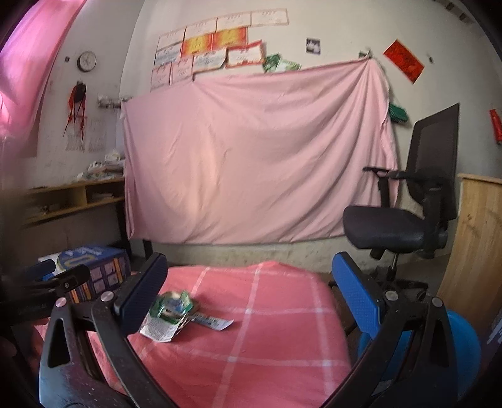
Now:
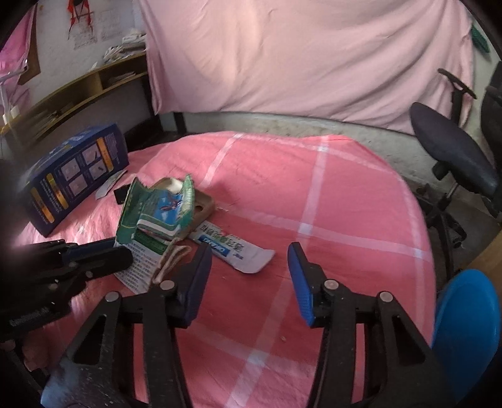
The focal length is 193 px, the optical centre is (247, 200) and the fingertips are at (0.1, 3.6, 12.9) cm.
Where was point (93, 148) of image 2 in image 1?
[111, 264]
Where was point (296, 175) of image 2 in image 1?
[242, 287]
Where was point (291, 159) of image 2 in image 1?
[239, 280]
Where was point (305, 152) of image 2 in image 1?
[247, 275]
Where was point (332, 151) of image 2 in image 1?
[263, 272]
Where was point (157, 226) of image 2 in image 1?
[171, 312]
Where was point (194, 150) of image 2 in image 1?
[182, 277]
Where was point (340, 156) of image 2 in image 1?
[268, 273]
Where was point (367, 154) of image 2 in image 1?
[286, 268]
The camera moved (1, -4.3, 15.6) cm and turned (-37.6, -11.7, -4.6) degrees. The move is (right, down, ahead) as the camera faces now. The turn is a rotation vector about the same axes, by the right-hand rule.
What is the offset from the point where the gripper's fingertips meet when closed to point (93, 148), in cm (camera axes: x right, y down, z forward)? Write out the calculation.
Same point in image 1: (111, 264)
Lens distortion: too large to triangulate
Depth ≈ 20.0 cm
Right of the camera ≈ -21.8 cm
Down from the camera ≈ -7.4 cm
From the fingertips = (right, down, depth) - fingertips = (-21.8, -7.4, 20.0) - (0.1, 3.6, 12.9) = (-21.9, -11.0, 7.1) cm
Is that point where the fingertips would close? no
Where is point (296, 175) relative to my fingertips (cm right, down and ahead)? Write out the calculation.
Same point in image 1: (242, 287)
Lens distortion: too large to triangulate
Depth ≈ 17.7 cm
Right of the camera ≈ 4.6 cm
Down from the camera ≈ -2.4 cm
From the fingertips = (right, down, depth) - fingertips = (4.6, -2.4, 17.7) - (0.1, 3.6, 12.9) = (4.5, -6.0, 4.8) cm
Is that point where the fingertips would close? no
